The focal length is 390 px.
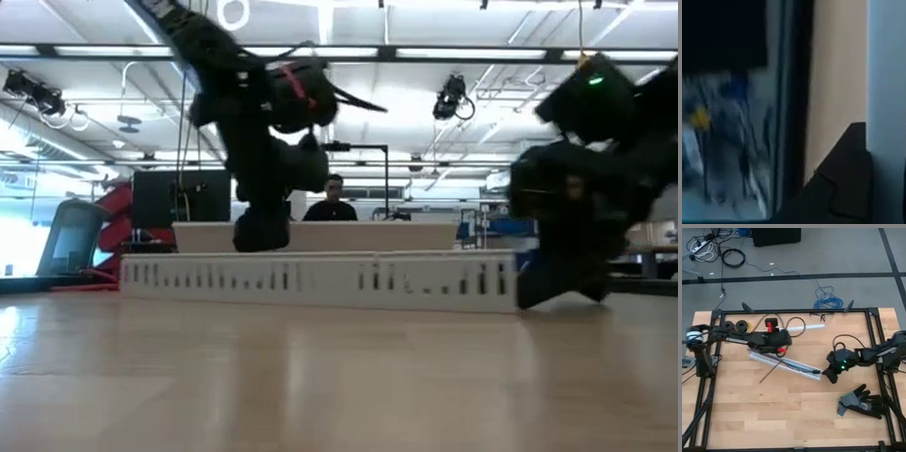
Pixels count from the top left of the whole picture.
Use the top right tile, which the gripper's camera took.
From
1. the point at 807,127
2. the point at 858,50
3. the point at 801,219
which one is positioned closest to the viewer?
the point at 801,219

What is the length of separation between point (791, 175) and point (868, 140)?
0.227 metres

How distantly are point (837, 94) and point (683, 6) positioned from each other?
157.4cm

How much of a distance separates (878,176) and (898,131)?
0.011m

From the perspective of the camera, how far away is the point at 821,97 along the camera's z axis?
0.899 ft

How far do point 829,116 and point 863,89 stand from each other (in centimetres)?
4.3

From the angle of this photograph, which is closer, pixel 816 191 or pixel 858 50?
pixel 816 191

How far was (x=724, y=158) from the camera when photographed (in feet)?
8.129

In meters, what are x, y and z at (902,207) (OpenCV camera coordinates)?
(0.024, 0.021, 0.084)

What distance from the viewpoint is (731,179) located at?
2.501 metres

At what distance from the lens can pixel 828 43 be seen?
259 millimetres

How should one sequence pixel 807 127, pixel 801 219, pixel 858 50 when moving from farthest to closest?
pixel 807 127
pixel 858 50
pixel 801 219

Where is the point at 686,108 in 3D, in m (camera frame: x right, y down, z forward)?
(-0.658, -0.030, 2.544)

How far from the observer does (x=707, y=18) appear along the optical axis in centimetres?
175.3

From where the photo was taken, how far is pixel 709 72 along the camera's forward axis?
1.831 m

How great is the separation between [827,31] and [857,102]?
0.055 metres

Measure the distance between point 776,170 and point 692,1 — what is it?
154.2cm

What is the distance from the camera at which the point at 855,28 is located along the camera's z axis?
23.4 cm

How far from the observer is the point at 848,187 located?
0.070 meters

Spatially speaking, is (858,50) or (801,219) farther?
(858,50)

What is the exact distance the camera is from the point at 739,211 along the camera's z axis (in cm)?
247.1

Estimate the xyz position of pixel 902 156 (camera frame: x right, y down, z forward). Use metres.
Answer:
(0.023, 0.009, 0.080)
